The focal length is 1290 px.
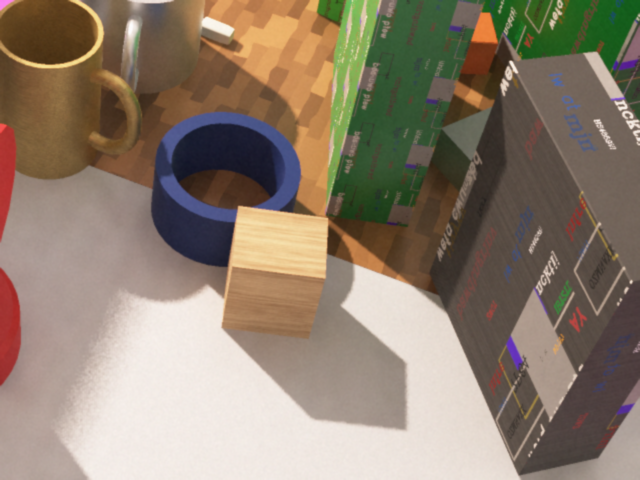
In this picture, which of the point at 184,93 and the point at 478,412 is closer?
the point at 478,412

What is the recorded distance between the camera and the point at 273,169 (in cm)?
88.7

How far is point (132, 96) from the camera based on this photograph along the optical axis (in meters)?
0.83

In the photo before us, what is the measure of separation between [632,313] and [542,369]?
9.2 centimetres

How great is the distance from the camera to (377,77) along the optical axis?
79.7 centimetres

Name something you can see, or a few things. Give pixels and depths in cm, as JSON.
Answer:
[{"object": "block", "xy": [275, 272], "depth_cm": 78.3}]

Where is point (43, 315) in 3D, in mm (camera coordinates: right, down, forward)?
(-175, 48, 815)

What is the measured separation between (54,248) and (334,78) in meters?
0.26

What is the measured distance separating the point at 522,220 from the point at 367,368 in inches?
6.07

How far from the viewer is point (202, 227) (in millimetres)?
832

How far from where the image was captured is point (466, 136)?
926mm

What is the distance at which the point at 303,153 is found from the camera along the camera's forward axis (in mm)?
937

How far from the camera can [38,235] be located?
85.3cm

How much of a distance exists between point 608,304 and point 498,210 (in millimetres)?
124

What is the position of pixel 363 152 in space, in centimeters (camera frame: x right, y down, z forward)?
(2.9, -5.8, 85.1)

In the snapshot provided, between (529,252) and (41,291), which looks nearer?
(529,252)

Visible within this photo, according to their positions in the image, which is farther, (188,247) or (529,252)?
(188,247)

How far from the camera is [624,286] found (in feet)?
2.13
